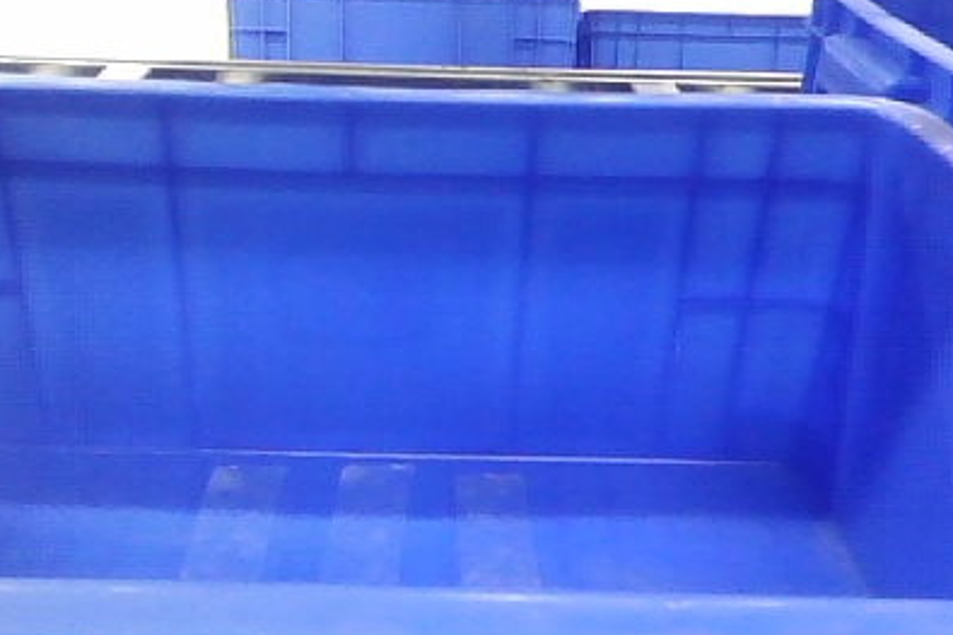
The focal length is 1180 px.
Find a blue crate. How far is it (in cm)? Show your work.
Location: (293, 8)
Opposite edges: (231, 8), (576, 18)
Apparent span = √((576 - 231)² + (18 - 8)²) = 345 px
Physical span ≈ 35.7 cm
Depth = focal length × physical span / apparent span = 1180 × 35.7 / 345 = 122.1 cm
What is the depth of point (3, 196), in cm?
44.6
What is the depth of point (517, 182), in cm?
44.0
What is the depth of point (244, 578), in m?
0.434
